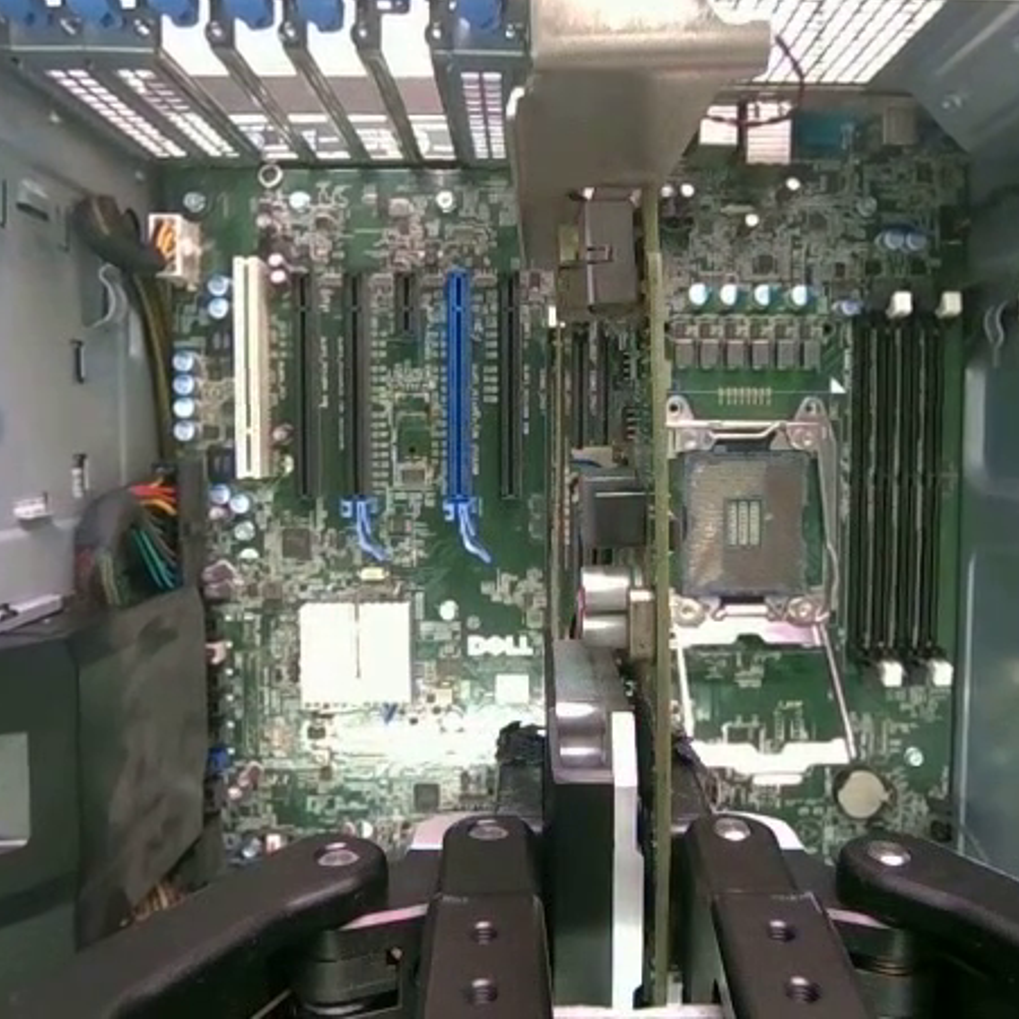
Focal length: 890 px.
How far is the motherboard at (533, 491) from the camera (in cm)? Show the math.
Actual span ≈ 30.2 cm
Opposite edges: (211, 495), (957, 486)
Span in the image = √((957 − 211)² + (495 − 486)²) = 746 px
Depth = focal length × actual span / span in the image = 890 × 30.2 / 746 = 36.0 cm
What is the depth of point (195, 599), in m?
0.333
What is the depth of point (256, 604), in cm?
36.1
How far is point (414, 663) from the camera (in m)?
0.363
